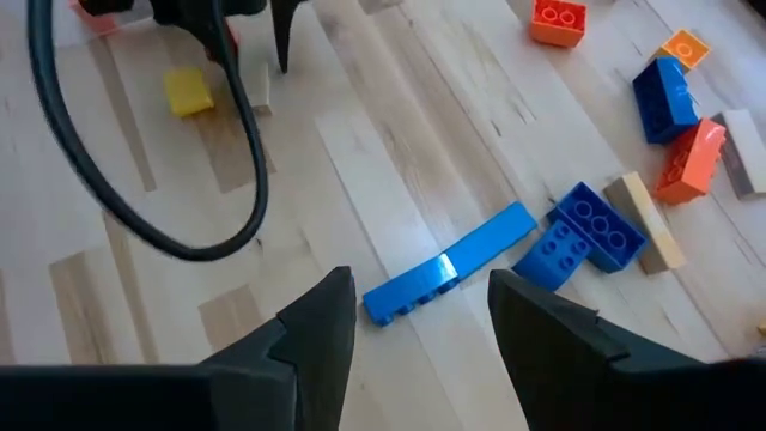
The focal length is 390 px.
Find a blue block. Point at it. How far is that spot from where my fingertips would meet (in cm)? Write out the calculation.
Where the fingertips would meet: at (426, 283), depth ≈ 10.9 cm
Blue block: at (661, 89), depth ≈ 31.9 cm
Forward = object depth − fingertip depth = 31.9 − 10.9 = 21.0 cm
Right of the fingertips ≈ 21.5 cm
Down from the fingertips ≈ -12.4 cm
Total distance = √(forward² + right² + down²) = √(21.0² + 21.5² + (-12.4)²) = 32.5 cm
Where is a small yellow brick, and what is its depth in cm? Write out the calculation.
Position in the image: (187, 90)
Opposite edges: (168, 96), (204, 84)
Span in the image = √((204 − 168)² + (96 − 84)²) = 38 px
Physical span ≈ 3.0 cm
Distance = focal length × physical span ÷ span in the image = 390 × 3.0 ÷ 38 = 30.8 cm
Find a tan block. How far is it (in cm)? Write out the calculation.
Position in the image: (661, 258)
Opposite edges: (620, 177), (667, 270)
Span in the image = √((667 − 620)² + (270 − 177)²) = 104 px
Physical span ≈ 7.5 cm
Distance = focal length × physical span ÷ span in the image = 390 × 7.5 ÷ 104 = 28.1 cm
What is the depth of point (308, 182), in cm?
31.1
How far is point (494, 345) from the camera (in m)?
0.28
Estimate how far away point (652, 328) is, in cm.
28.6
